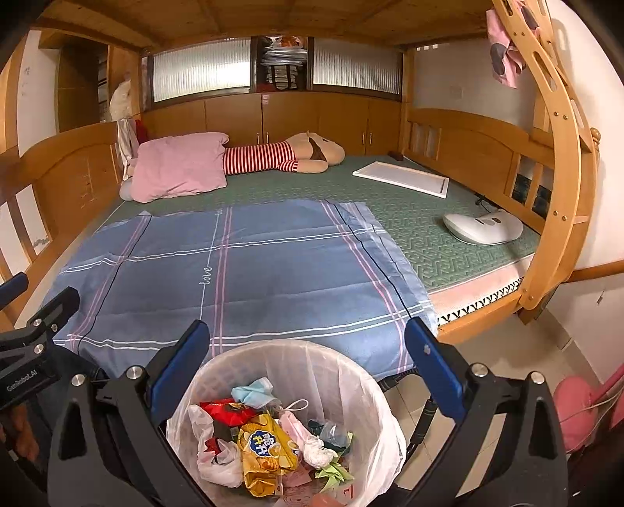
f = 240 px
The nearer to the camera, of the surface at (178, 308) and the blue face mask @ (251, 389), is the blue face mask @ (251, 389).
Taking depth into account, the striped plush toy @ (273, 156) and the pink pillow @ (179, 167) are 50.3 cm apart.
Going straight from the blue checked blanket @ (234, 265) to the white board @ (402, 177) covers 104.2 cm.
The depth at the white board @ (402, 177) is 119.9 cm.
In camera coordinates, the blue checked blanket @ (234, 265) has a depth of 55.5 cm.
The range from the camera to the surface at (110, 181) is 88.4 cm.
